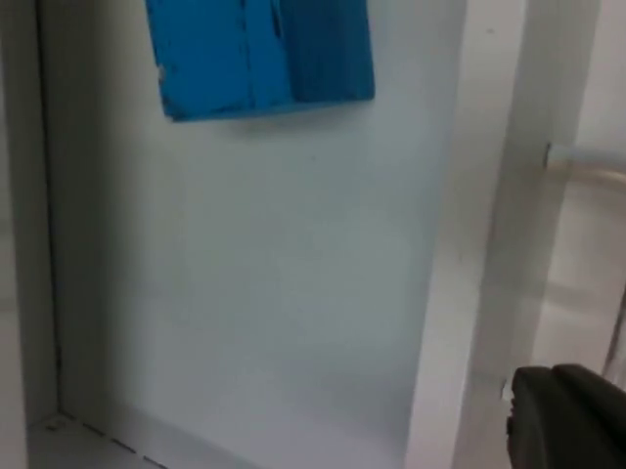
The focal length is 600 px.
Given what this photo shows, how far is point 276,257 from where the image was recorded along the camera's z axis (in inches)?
9.82

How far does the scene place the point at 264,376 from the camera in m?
0.266

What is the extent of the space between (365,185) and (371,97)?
0.031 meters

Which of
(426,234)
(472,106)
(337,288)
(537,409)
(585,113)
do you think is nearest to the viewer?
(537,409)

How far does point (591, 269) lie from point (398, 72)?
0.285ft

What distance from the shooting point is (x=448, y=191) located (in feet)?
0.467

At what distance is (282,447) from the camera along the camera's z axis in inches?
10.50

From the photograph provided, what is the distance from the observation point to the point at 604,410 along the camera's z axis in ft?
0.321

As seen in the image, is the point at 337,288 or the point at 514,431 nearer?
the point at 514,431

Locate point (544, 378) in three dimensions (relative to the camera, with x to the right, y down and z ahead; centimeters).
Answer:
(4.1, 2.4, 11.0)

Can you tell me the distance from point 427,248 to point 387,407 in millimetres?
65

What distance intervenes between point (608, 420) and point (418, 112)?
126 mm

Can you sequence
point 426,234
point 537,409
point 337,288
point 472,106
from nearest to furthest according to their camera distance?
point 537,409
point 472,106
point 426,234
point 337,288

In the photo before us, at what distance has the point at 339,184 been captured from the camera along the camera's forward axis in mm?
223

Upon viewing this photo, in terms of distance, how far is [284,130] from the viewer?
0.235 m

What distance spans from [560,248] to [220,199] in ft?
0.472

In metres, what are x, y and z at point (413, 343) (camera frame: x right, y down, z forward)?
(0.034, 0.035, 0.213)

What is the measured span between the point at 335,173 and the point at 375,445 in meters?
0.106

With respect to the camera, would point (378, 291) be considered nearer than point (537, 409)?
No

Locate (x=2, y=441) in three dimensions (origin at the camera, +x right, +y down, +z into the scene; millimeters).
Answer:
(-116, 73, 224)

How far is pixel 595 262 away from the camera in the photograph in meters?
0.171

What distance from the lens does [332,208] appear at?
227 mm

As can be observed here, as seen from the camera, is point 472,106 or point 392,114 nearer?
point 472,106
